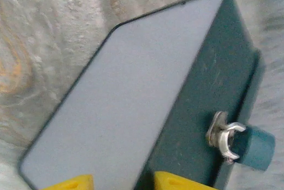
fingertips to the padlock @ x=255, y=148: 3 inches
